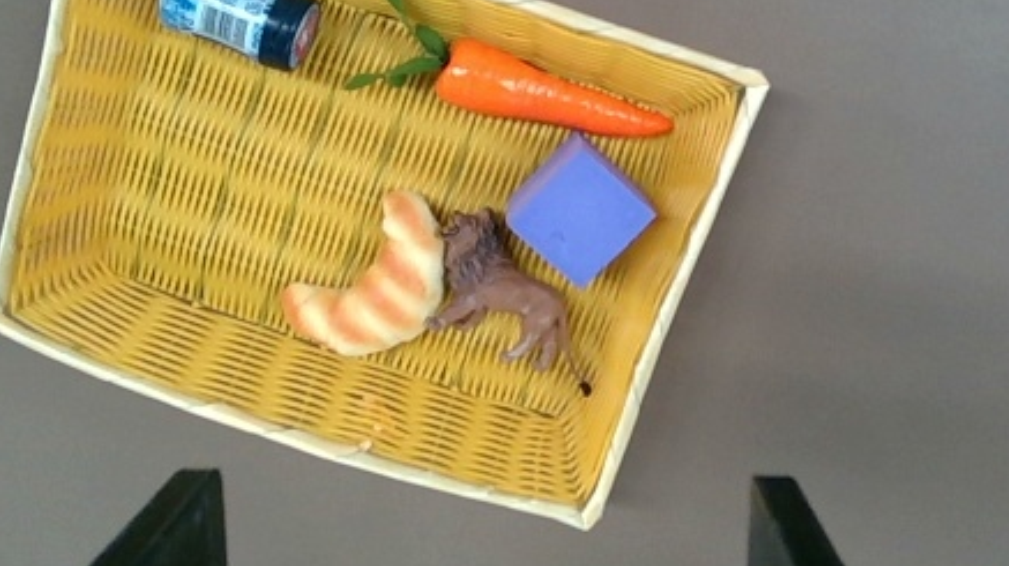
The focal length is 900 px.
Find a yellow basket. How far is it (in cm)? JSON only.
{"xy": [192, 179], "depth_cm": 56.3}
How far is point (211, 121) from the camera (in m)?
0.557
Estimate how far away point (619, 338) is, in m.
0.542
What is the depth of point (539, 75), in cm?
52.1
